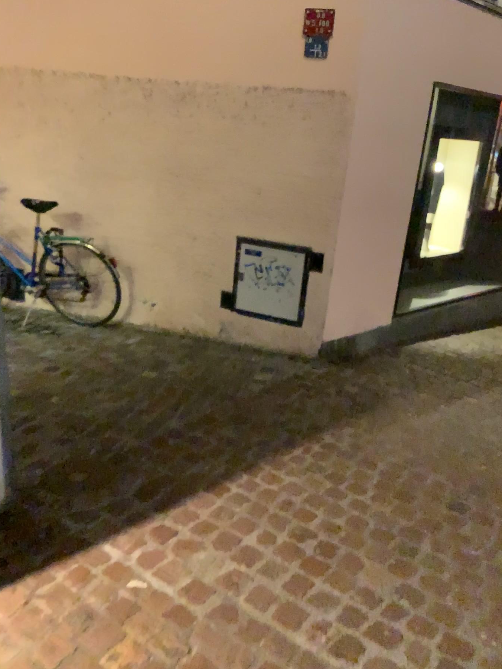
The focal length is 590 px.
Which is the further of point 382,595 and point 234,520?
point 234,520

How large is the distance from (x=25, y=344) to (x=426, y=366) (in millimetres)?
2776

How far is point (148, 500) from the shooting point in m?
2.30

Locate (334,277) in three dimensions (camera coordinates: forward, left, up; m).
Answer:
(3.84, -0.54, 0.37)

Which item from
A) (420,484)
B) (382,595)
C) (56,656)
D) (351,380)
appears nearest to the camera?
(56,656)

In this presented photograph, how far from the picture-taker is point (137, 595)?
5.92 ft

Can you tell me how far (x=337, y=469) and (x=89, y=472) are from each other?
3.52 ft

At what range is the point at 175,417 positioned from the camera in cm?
304

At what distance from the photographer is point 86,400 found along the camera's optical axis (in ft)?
10.5

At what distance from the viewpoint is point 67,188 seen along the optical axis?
14.7ft

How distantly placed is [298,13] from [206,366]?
2.19m

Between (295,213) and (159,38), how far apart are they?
1449mm

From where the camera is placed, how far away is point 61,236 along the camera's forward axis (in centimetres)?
446

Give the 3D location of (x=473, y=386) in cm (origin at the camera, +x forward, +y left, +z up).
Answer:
(386, -145, -34)

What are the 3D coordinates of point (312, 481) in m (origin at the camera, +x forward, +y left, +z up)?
(2.55, -0.26, -0.63)

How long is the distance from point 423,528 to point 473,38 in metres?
3.32

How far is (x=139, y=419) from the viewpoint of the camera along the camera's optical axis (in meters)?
2.98

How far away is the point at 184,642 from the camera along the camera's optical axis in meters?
1.65

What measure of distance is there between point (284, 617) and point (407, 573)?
1.65 feet

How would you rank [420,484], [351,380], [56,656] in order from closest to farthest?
[56,656] → [420,484] → [351,380]

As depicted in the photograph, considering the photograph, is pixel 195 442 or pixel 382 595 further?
pixel 195 442

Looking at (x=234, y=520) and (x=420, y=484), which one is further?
(x=420, y=484)

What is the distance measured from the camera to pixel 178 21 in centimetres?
375
